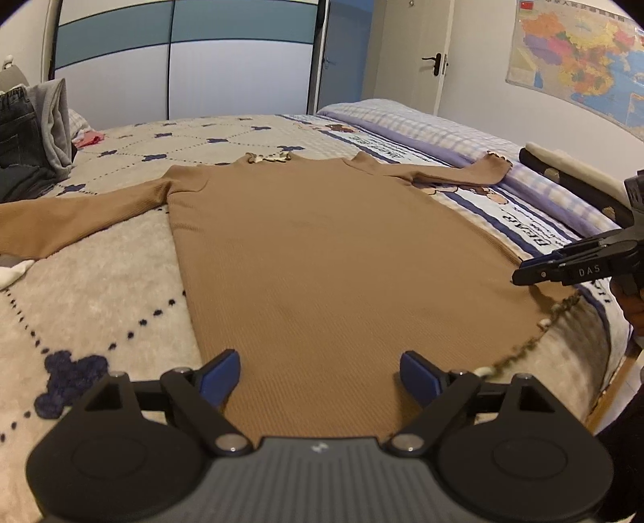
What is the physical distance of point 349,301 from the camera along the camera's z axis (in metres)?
0.208

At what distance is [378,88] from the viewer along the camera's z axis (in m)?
2.228

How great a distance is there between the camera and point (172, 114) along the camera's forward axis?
1.378 metres

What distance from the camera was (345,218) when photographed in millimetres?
320

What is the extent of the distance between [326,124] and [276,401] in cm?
109.6

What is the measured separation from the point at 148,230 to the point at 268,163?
0.875ft

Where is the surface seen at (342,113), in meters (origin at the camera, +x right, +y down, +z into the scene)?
(0.101, -0.751, 1.176)

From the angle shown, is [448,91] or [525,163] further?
[448,91]

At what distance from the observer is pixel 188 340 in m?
0.169

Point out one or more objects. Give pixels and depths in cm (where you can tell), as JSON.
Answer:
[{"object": "bed", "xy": [113, 290], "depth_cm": 19.3}, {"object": "map", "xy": [580, 56]}]

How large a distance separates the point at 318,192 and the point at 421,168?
294mm

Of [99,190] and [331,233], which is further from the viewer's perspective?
[99,190]

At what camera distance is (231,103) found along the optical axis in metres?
1.485

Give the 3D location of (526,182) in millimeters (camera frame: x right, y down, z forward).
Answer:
(459, -224, 526)

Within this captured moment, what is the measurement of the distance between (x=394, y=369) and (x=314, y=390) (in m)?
0.048

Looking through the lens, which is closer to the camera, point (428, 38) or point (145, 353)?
point (145, 353)

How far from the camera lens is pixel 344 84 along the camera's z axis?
95.28 inches

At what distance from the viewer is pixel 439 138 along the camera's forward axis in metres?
0.763
